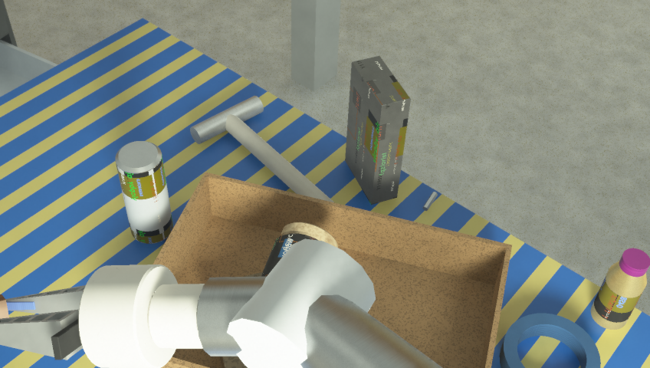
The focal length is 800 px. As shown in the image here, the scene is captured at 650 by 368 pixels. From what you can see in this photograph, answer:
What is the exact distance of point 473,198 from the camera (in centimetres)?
207.7

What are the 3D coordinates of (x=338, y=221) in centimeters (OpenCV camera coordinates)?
(1.6, 4.5, 97.5)

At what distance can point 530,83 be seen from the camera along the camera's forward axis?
241.4cm

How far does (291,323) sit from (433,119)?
5.927 ft

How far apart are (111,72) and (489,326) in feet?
2.303

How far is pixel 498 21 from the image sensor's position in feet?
8.642

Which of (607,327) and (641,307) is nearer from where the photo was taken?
(607,327)

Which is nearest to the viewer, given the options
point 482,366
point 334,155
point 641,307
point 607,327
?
point 482,366

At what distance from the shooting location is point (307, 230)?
873 mm

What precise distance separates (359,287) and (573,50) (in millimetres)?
2163

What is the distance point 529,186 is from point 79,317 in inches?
66.45

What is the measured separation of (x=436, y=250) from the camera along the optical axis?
0.961 meters

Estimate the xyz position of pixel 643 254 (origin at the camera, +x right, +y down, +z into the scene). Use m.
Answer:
(0.350, 0.078, 0.881)

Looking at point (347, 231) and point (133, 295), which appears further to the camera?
point (347, 231)

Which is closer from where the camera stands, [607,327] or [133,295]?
[133,295]

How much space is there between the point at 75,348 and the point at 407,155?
5.444 ft

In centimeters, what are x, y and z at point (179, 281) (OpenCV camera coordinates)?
(-17.5, 11.7, 96.4)

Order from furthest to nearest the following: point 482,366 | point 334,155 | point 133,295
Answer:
1. point 334,155
2. point 482,366
3. point 133,295

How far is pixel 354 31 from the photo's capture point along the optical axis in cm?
257.1

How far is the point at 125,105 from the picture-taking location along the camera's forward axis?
1.187 metres

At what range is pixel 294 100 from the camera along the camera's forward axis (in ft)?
7.633

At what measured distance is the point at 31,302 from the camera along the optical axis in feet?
2.197
